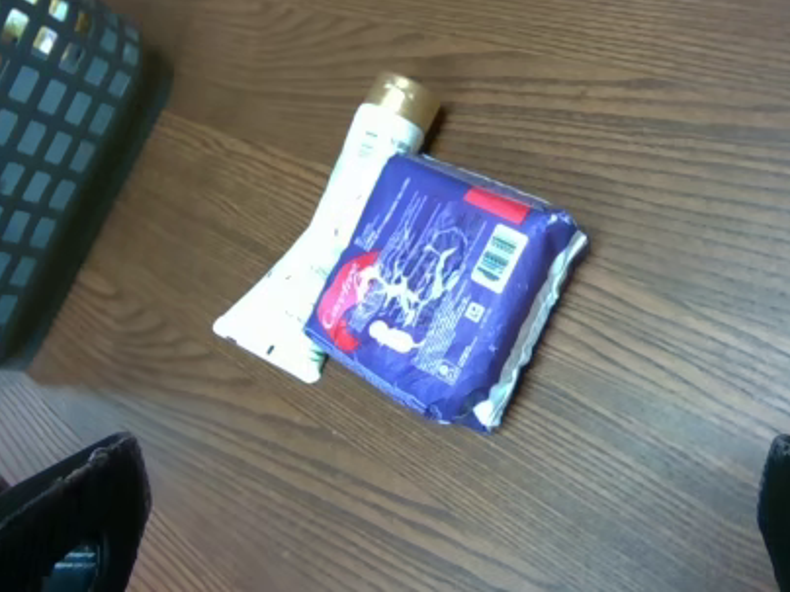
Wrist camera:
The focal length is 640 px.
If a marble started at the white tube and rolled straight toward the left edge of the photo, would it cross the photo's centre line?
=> No
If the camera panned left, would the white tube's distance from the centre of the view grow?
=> No
